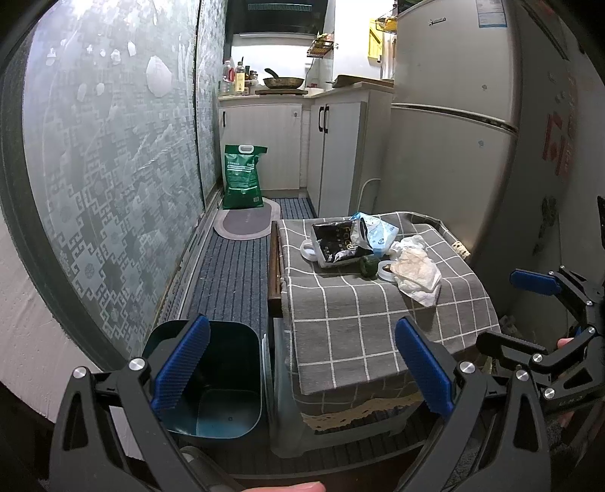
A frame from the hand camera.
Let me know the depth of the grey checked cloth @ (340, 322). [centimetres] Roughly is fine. 22 centimetres
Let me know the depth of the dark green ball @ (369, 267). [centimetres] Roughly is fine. 27 centimetres
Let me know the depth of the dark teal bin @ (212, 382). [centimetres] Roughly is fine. 51 centimetres
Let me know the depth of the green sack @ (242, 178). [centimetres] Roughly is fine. 140 centimetres
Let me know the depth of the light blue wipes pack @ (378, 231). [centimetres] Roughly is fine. 33 centimetres
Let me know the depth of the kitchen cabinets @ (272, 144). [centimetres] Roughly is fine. 141 centimetres
